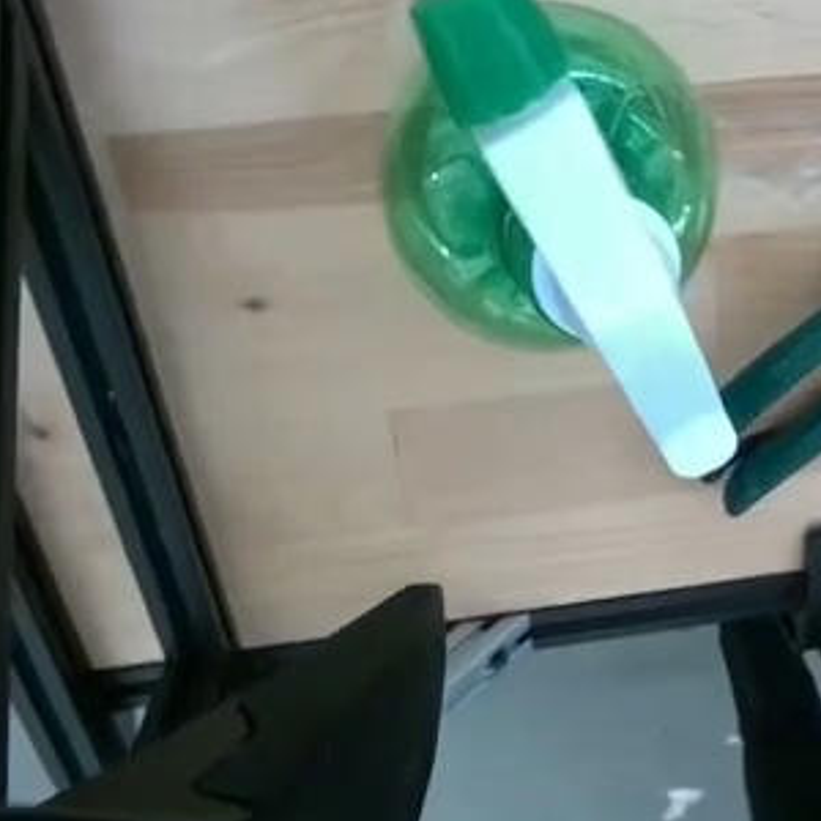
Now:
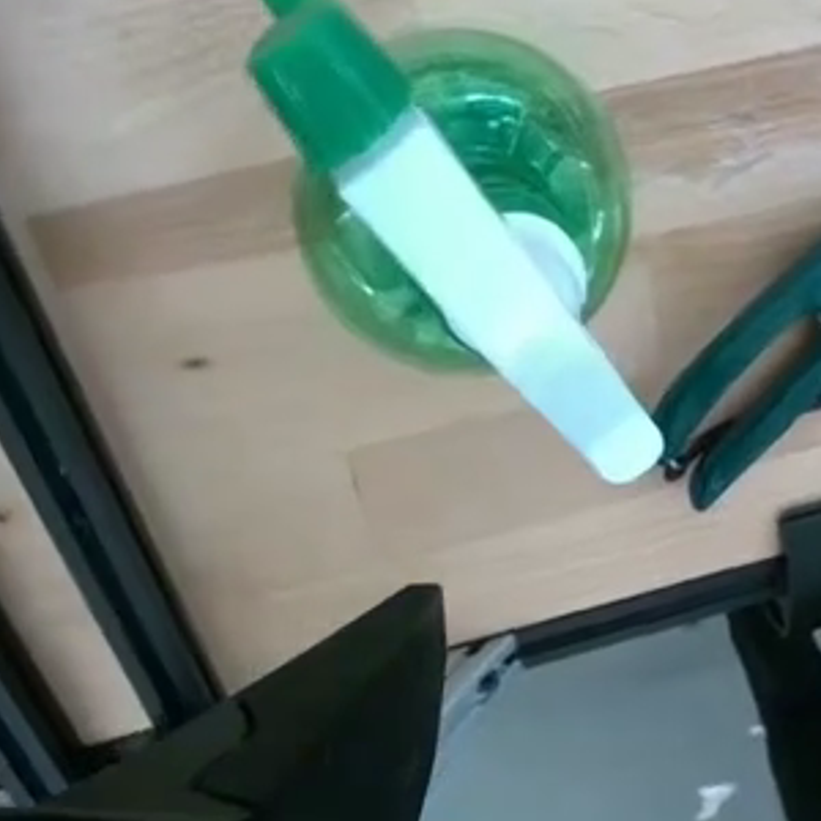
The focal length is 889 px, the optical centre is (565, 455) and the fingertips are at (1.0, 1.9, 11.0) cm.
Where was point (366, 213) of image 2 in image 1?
[501, 175]
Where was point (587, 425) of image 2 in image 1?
[667, 413]
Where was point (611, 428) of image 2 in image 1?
[690, 419]
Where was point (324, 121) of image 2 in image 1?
[479, 79]
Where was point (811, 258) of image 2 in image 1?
out of view
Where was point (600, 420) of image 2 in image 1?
[681, 409]
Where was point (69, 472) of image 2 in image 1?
[117, 396]
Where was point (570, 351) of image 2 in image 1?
[667, 337]
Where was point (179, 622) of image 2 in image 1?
[204, 561]
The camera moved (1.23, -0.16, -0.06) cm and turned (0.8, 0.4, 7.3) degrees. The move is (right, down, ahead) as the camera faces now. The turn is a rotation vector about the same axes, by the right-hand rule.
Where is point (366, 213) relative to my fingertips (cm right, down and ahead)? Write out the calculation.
In image 1: (501, 175)
Lens distortion: small
Corrected for the turn = (501, 175) rotated by (-0.8, -0.4, -7.3) degrees = (461, 199)
Parallax in x = 461 - 366 = 95 px
Pixels from centre = 461 - 565 = -104 px
Depth = (focal length * move right - pixels from centre * move ahead) / parallax = (889 * 1.23 - (-104) * (-0.06)) / 95 = (1093.47 - 6.24) / 95 = 1087.23 / 95 = 11.4 cm
Right of the camera = (x - centre x) * depth / focal length = (366 - 565) * 11.4 / 889 = -2.6 cm
Down from the camera = (y - centre y) * depth / focal length = (213 - 455) * 11.4 / 889 = -3.1 cm
Offset = (right, down, depth) - fingertips = (-2.6, -3.1, 11.4) - (1.0, 1.9, 11.0) = (-3.6, -5.0, 0.4) cm
Between the fingers? no
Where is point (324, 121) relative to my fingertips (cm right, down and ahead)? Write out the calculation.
In image 1: (479, 79)
Lens distortion: small
Corrected for the turn = (479, 79) rotated by (-0.8, -0.4, -7.3) degrees = (427, 107)
Parallax in x = 427 - 324 = 103 px
Pixels from centre = 427 - 565 = -138 px
Depth = (focal length * move right - pixels from centre * move ahead) / parallax = (889 * 1.23 - (-138) * (-0.06)) / 103 = (1093.47 - 8.28) / 103 = 1085.19 / 103 = 10.5 cm
Right of the camera = (x - centre x) * depth / focal length = (324 - 565) * 10.5 / 889 = -2.8 cm
Down from the camera = (y - centre y) * depth / focal length = (121 - 455) * 10.5 / 889 = -3.9 cm
Offset = (right, down, depth) - fingertips = (-2.8, -3.9, 10.5) - (1.0, 1.9, 11.0) = (-3.8, -5.8, -0.5) cm
Between the fingers? no
